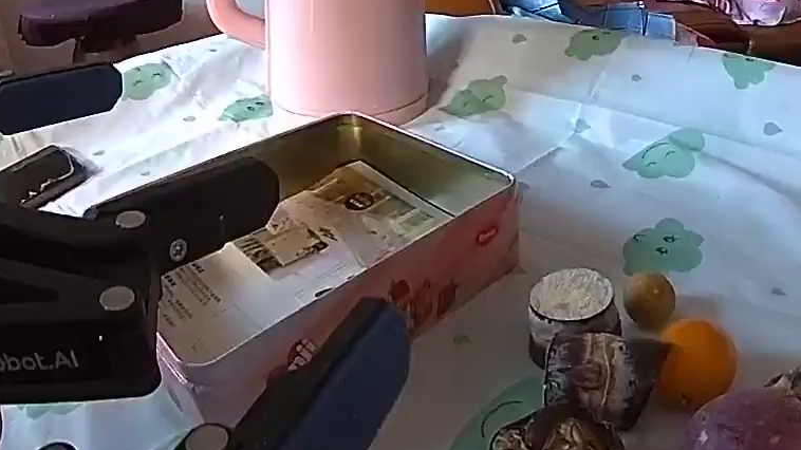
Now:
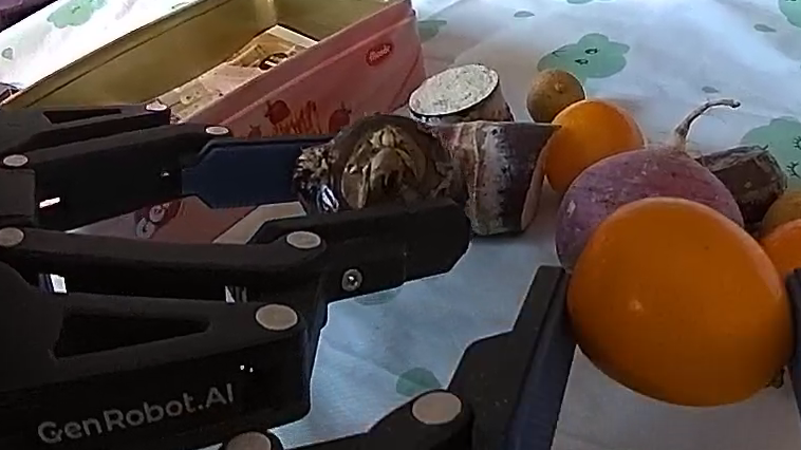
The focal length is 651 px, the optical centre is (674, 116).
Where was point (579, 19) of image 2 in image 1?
[653, 198]
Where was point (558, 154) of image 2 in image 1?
[674, 372]
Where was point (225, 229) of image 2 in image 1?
hidden
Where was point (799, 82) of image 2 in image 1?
out of view
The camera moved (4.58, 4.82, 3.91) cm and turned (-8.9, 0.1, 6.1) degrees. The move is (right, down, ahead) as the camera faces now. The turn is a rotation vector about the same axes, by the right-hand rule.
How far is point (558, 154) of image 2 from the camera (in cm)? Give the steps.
In image 1: (674, 372)
Lens distortion: too large to triangulate
Depth by eye: about 21.5 cm
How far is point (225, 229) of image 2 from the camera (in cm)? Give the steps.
In image 1: hidden, so can't triangulate
Depth by eye: about 20.0 cm
